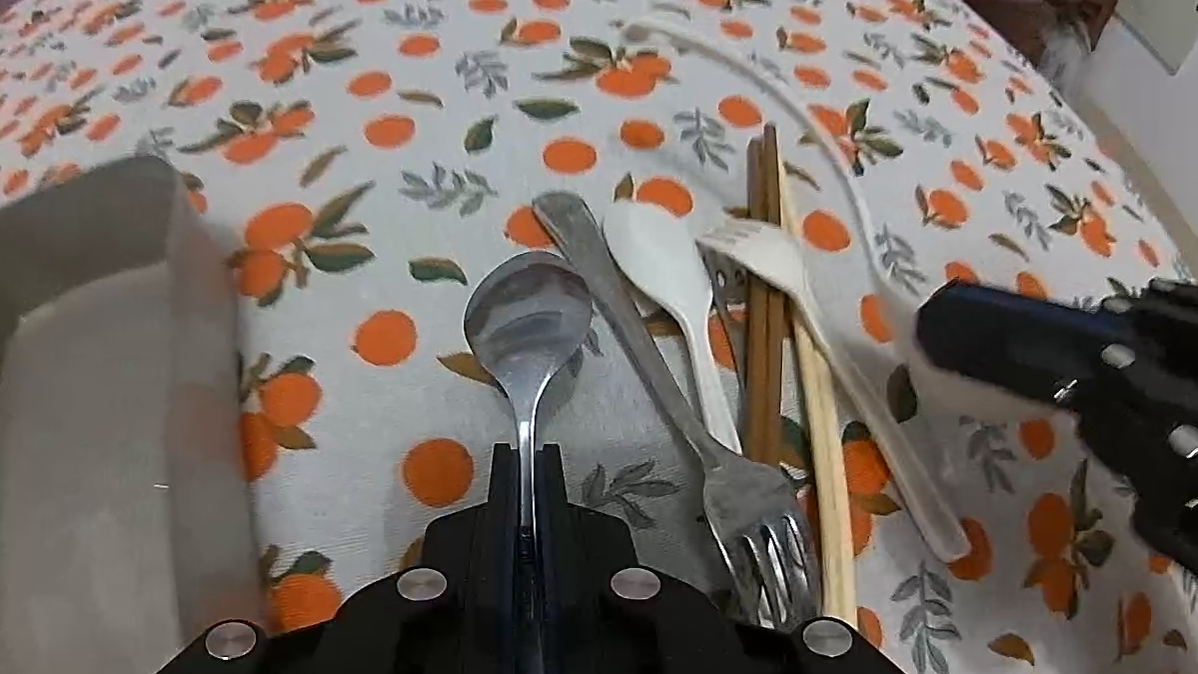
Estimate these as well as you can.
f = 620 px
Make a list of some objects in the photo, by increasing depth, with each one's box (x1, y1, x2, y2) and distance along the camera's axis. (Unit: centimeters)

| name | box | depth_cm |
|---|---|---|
| metal fork | [534, 192, 820, 632] | 14.3 |
| wooden chopstick | [775, 159, 858, 626] | 15.7 |
| wooden chopstick | [742, 140, 784, 463] | 18.6 |
| white plastic fork | [697, 217, 970, 563] | 19.2 |
| white plastic spoon | [603, 200, 741, 454] | 20.0 |
| metal fork | [700, 248, 747, 413] | 20.9 |
| wooden chopstick | [754, 123, 787, 464] | 23.2 |

